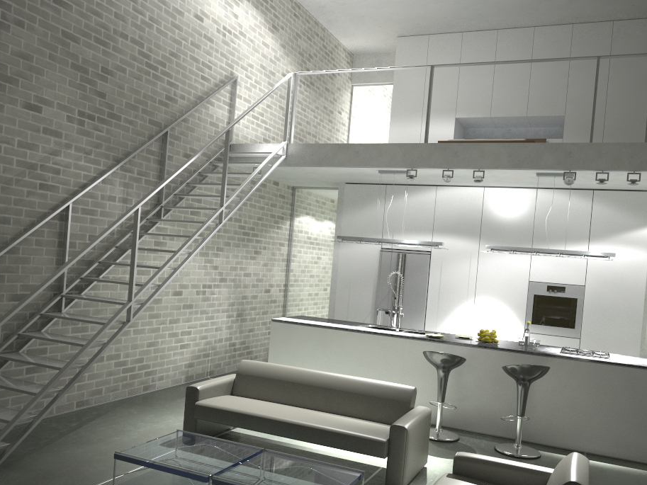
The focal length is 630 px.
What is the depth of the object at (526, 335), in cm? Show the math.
Opposite edges: (528, 321), (526, 346)
Actual size: about 29.3 cm
Size in the image = sqrt((528 - 526)^2 + (346 - 321)^2) = 25 px
Distance = focal length * actual size / size in the image = 630 * 29.3 / 25 = 738.4 cm
